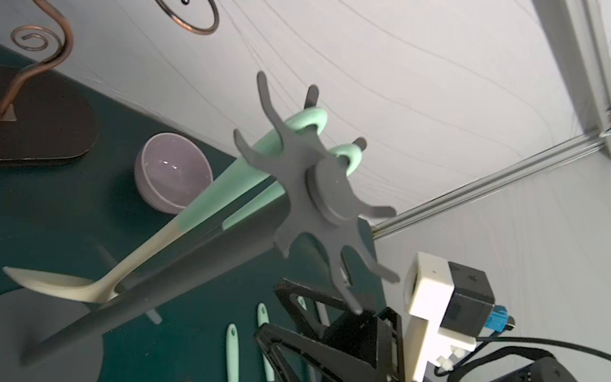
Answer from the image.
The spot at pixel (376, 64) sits 583 millimeters from the camera.
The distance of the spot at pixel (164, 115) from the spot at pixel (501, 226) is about 767 millimeters.
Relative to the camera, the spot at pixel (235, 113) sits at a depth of 632 millimeters.
